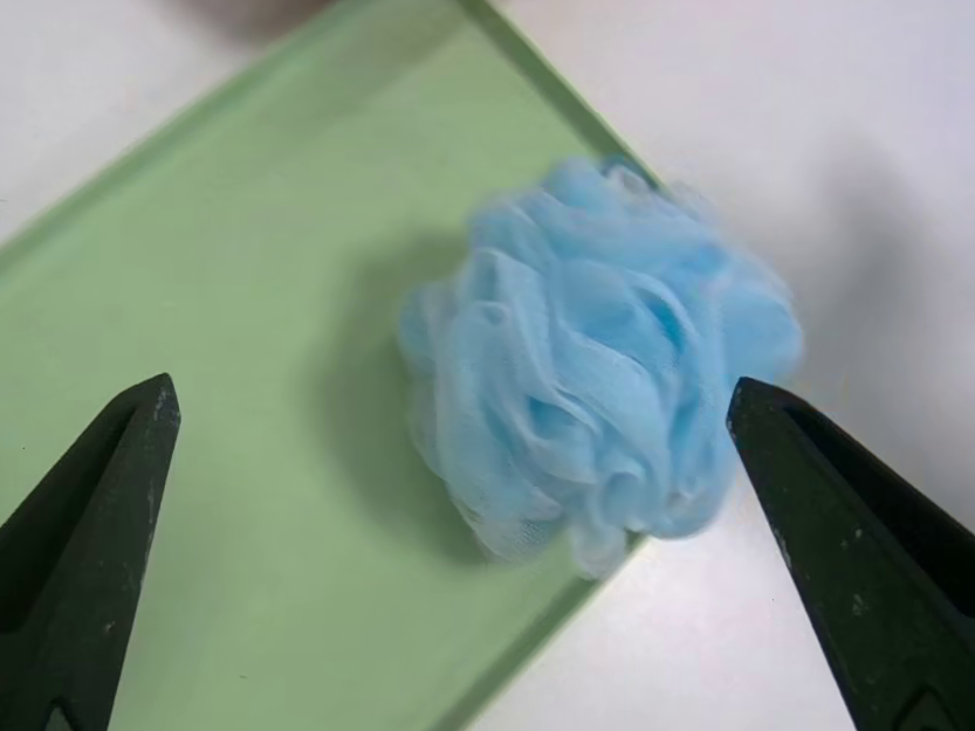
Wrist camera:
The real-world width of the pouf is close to 11.8 cm.
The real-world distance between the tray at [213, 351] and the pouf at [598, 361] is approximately 16.6 cm.
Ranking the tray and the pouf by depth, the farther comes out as the tray.
